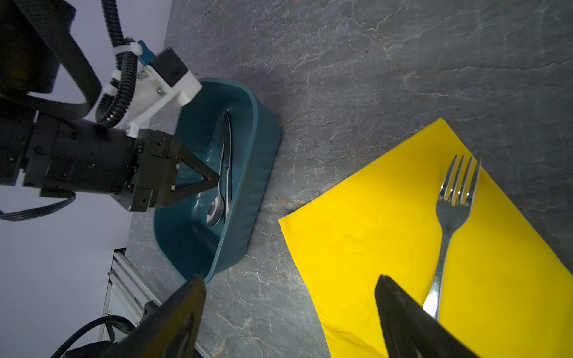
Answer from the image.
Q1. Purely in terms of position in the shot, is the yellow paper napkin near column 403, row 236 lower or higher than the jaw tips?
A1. higher

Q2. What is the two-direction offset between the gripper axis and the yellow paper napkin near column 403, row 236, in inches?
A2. 4.2 inches to the right and 1.8 inches down

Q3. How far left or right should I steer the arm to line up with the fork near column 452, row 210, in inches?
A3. 5.5 inches to the right

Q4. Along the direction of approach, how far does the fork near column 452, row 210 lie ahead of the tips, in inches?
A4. 3.0 inches

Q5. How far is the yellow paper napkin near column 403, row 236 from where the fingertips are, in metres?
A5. 0.142 metres

